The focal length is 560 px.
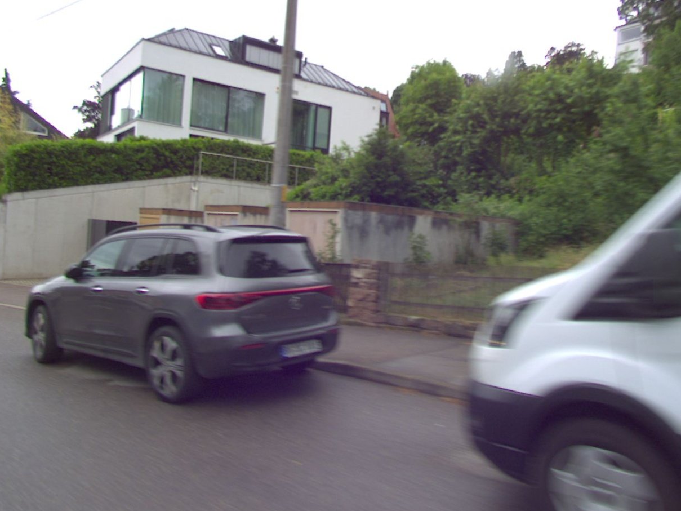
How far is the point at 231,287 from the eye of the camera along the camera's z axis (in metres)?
5.05

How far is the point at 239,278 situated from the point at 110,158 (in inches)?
728

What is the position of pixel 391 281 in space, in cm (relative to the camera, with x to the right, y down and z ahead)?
(84, 41, 922)

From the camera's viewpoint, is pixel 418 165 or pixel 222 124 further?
pixel 222 124

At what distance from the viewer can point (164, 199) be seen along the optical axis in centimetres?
2252

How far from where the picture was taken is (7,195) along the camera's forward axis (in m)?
21.6

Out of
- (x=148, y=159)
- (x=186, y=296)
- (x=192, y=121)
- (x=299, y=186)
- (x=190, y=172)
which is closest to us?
(x=186, y=296)

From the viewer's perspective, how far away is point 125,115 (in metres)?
52.7

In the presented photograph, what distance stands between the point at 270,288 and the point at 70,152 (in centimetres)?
1836

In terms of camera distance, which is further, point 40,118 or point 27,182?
point 40,118

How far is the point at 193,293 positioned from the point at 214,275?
247 millimetres

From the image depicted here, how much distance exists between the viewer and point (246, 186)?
932 inches

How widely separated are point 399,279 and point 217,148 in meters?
16.1

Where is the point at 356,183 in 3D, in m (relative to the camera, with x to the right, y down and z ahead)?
(0.59, -2.49, 19.81)

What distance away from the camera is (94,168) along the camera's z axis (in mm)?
21211

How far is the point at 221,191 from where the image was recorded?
2310 cm

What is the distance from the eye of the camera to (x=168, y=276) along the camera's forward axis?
5685 millimetres

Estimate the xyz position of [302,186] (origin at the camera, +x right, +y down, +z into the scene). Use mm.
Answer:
(-1704, -3084, 25668)

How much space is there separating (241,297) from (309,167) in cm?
2101

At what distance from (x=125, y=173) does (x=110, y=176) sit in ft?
1.90

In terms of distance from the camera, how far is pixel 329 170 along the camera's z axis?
21.2 meters

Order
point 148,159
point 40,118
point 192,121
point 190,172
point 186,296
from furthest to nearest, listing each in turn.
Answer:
1. point 40,118
2. point 192,121
3. point 190,172
4. point 148,159
5. point 186,296

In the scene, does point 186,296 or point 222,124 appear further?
point 222,124
